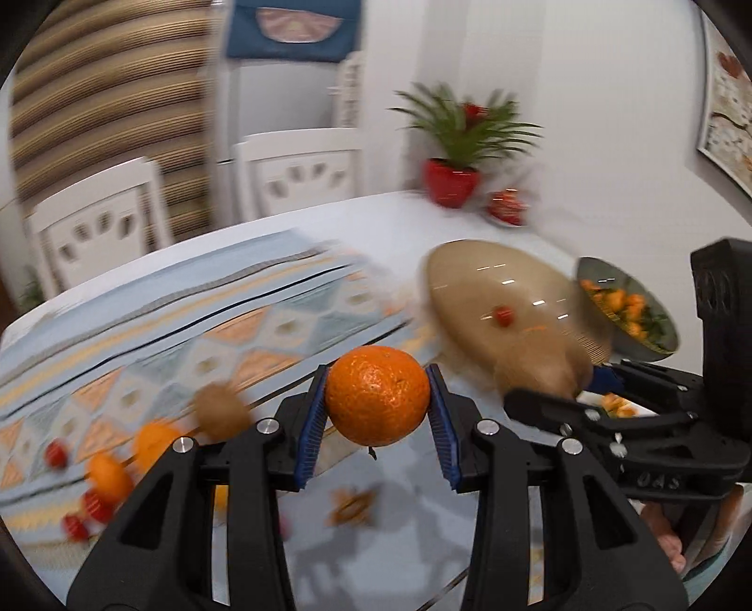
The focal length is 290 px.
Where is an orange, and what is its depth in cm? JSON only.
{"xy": [377, 393], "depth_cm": 9.1}
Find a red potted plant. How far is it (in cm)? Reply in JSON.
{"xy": [471, 132], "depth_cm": 58.9}
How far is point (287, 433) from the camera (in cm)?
7.7
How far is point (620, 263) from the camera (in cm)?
54.1
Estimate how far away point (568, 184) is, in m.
0.583
